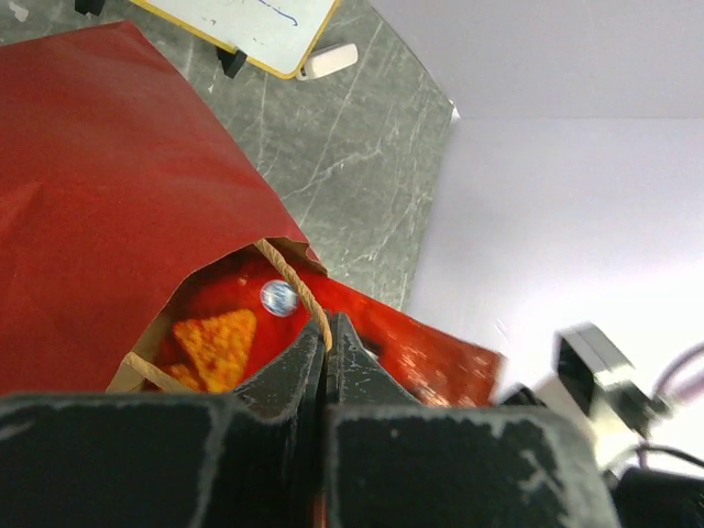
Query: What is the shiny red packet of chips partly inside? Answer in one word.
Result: bag
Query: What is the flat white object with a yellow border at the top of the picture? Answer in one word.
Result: whiteboard
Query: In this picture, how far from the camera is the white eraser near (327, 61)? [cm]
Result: 57.3 cm
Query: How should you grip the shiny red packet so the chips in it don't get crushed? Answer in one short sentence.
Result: Hold it gently by its flat sealed edge and avoid squeezing the middle.
